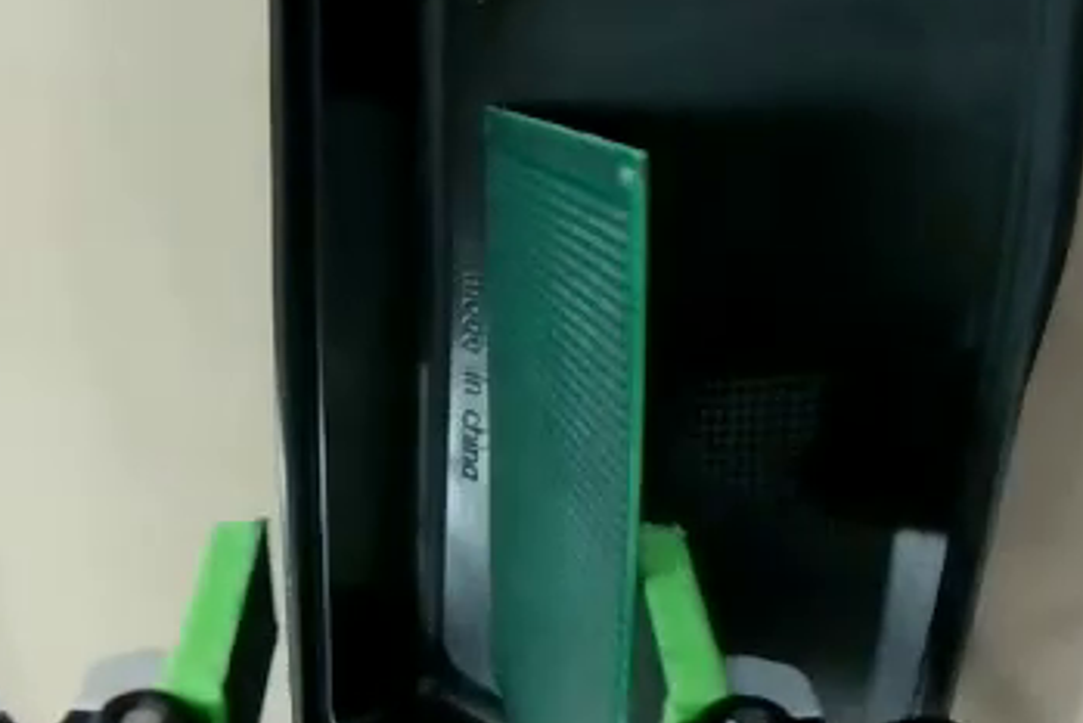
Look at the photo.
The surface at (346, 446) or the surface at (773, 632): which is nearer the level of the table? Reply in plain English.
The surface at (773, 632) is lower.
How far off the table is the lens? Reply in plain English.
It's 15.1 centimeters up.
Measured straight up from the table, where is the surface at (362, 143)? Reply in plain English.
Its height is 1.8 centimeters.
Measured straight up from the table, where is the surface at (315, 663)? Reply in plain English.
Its height is 3.1 centimeters.
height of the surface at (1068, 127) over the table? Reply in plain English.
It's 2.9 centimeters up.
